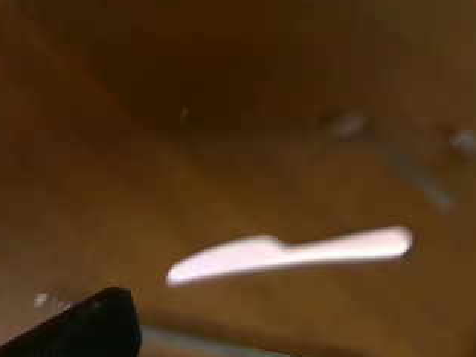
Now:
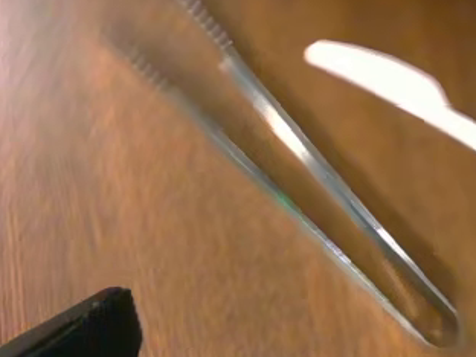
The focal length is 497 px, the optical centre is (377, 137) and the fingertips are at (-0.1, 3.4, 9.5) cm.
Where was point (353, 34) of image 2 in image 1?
[192, 246]
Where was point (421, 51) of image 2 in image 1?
[246, 224]
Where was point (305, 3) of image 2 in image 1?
[147, 250]
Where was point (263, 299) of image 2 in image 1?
out of view
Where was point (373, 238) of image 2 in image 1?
out of view
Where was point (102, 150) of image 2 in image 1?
out of view
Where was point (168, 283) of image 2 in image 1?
out of view
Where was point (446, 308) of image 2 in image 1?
out of view
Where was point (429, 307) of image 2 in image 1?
out of view
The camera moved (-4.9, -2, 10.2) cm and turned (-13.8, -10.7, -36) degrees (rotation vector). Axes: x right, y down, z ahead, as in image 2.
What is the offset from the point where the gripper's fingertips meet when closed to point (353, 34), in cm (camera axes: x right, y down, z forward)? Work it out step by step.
In image 1: (192, 246)
Lens distortion: small
With the camera's turn undone = (192, 246) rotated by (13.8, 10.7, 36) degrees = (295, 35)
Shift in x = 295 - 353 = -58 px
Pixels from centre = 295 - 377 = -82 px
Depth = (focal length × move right - pixels from centre × move ahead) / shift = (497 × (-4.9) - (-82) × 10.2) / (-58) = (-2435.3 - (-836.4)) / (-58) = -1598.9 / (-58) = 27.6 cm
Right of the camera = (x - centre x) × depth / focal length = (353 - 377) × 27.6 / 497 = -1.3 cm
Down from the camera = (y - centre y) × depth / focal length = (34 - 137) × 27.6 / 497 = -5.7 cm
Offset = (right, down, depth) - fingertips = (-1.3, -5.7, 27.6) - (-0.1, 3.4, 9.5) = (-1.2, -9.1, 18.1) cm
Would the fingertips close on that exact spot? no
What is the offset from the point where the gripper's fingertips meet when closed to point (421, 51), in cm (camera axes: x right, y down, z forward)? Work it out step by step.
In image 1: (246, 224)
Lens distortion: small
With the camera's turn undone = (246, 224) rotated by (13.8, 10.7, 36) degrees = (347, 47)
Shift in x = 347 - 421 = -74 px
Pixels from centre = 347 - 377 = -30 px
Depth = (focal length × move right - pixels from centre × move ahead) / shift = (497 × (-4.9) - (-30) × 10.2) / (-74) = (-2435.3 - (-306)) / (-74) = -2129.3 / (-74) = 28.8 cm
Right of the camera = (x - centre x) × depth / focal length = (421 - 377) × 28.8 / 497 = 2.5 cm
Down from the camera = (y - centre y) × depth / focal length = (51 - 137) × 28.8 / 497 = -5.0 cm
Offset = (right, down, depth) - fingertips = (2.5, -5.0, 28.8) - (-0.1, 3.4, 9.5) = (2.6, -8.4, 19.3) cm
Would the fingertips close on that exact spot? no
